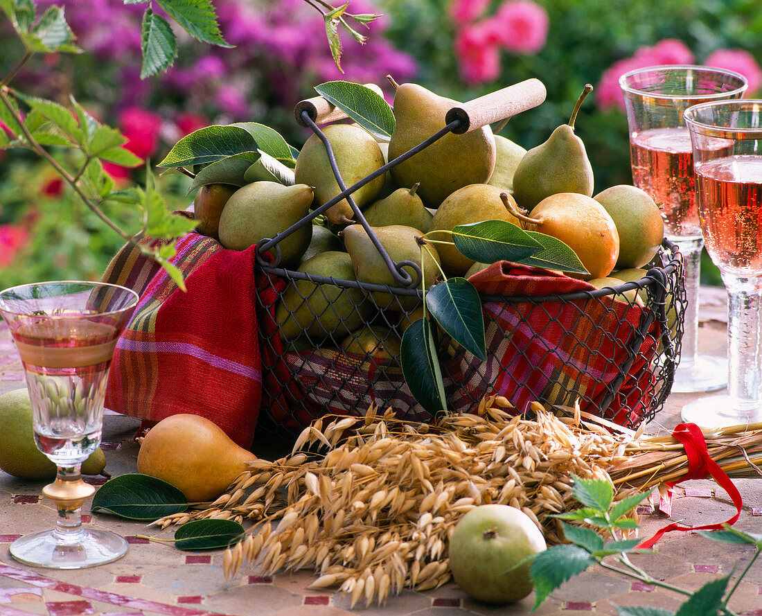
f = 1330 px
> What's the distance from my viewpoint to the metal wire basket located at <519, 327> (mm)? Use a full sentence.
The camera's distance to the metal wire basket located at <519, 327> comes out to 866 mm.
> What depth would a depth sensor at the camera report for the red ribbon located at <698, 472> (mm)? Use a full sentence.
The estimated depth of the red ribbon located at <698, 472> from the camera is 849 mm.
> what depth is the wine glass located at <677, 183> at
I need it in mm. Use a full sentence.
The wine glass located at <677, 183> appears at a camera distance of 1034 mm.
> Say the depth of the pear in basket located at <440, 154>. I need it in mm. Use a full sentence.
The photo places the pear in basket located at <440, 154> at a depth of 936 mm.
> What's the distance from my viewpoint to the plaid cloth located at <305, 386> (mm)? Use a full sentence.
The depth of the plaid cloth located at <305, 386> is 911 mm.
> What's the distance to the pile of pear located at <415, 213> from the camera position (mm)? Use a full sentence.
The depth of the pile of pear located at <415, 213> is 927 mm.
